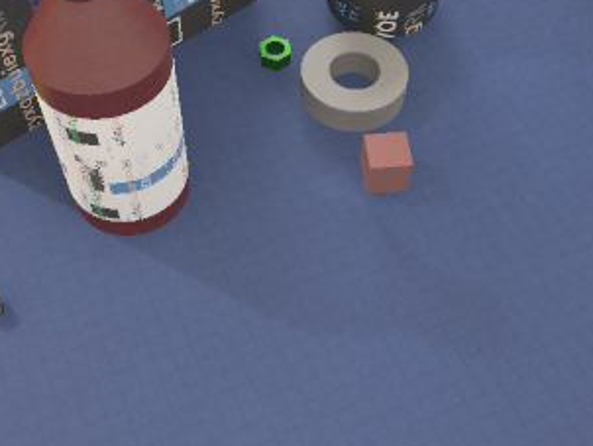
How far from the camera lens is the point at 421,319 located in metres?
0.43

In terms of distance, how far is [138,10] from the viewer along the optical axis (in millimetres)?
359

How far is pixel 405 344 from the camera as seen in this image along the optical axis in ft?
1.39

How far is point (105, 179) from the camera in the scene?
0.41 m

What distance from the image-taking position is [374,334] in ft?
1.40

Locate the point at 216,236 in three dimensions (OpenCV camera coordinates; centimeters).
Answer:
(-4.5, 0.8, 45.7)

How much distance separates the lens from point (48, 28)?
0.35m

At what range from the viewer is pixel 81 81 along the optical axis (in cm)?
35.4

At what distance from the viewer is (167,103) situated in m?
0.39

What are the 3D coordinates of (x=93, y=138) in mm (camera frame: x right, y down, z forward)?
(-97, -40, 382)

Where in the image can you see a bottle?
(107,87)
